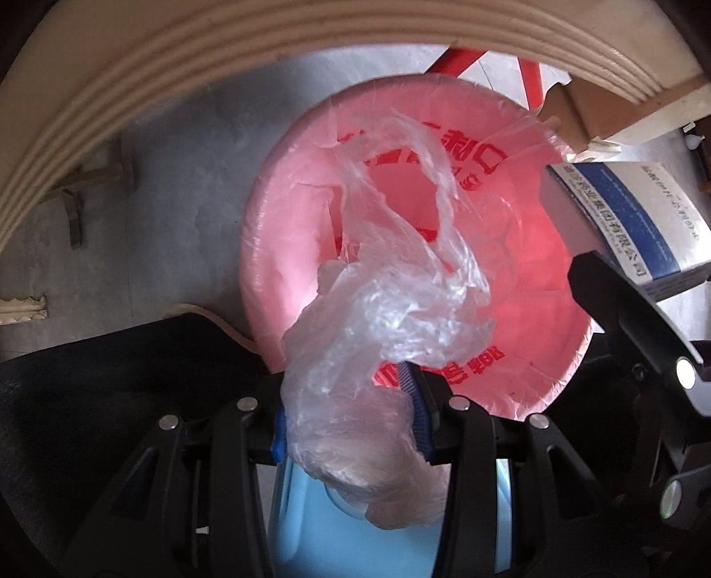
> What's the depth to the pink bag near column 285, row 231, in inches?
Its depth is about 6.7 in.
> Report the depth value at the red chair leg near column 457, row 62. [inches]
About 10.0 in.
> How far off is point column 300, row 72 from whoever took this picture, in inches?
Roughly 15.9 in from the viewpoint.
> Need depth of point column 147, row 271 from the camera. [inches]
It's about 15.8 in away.
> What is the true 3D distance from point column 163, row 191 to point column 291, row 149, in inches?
My estimate is 16.8 in.
